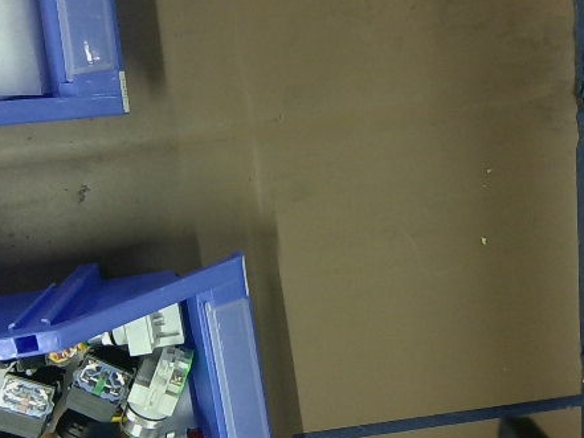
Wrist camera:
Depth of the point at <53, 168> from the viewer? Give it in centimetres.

41.4 centimetres

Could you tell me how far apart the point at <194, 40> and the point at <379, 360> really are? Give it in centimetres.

26.8 centimetres

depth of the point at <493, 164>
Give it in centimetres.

44.4 centimetres

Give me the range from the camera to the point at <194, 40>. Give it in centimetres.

40.8 centimetres

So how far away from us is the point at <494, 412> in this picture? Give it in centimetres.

48.1 centimetres

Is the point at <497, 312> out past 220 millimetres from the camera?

yes

